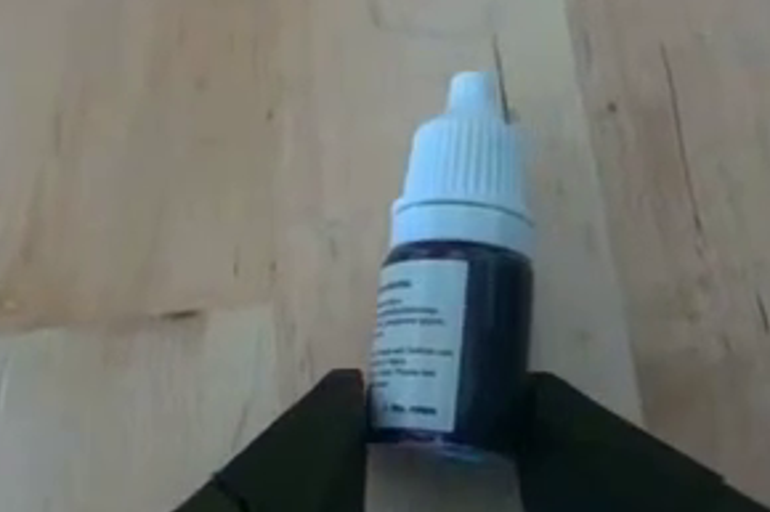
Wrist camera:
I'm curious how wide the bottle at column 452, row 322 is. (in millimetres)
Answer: roughly 16 mm
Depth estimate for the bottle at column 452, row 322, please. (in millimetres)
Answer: 90 mm or so.
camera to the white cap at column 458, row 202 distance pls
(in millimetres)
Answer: Close to 94 mm.
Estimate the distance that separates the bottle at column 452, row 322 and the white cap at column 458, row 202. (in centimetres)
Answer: That's roughly 1.3 cm.
